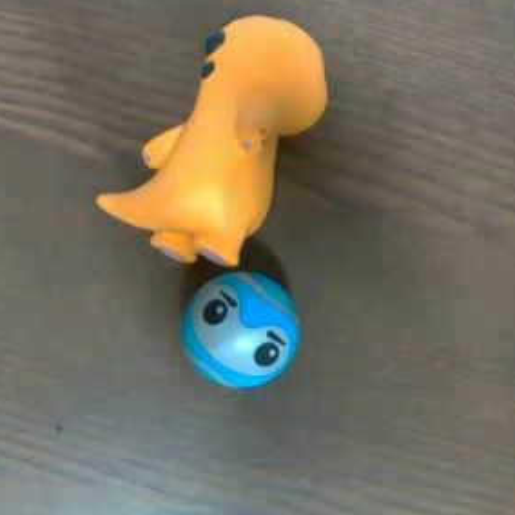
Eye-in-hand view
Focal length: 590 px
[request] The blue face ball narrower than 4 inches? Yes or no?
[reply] Yes.
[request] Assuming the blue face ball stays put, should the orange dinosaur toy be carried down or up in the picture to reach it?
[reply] Down.
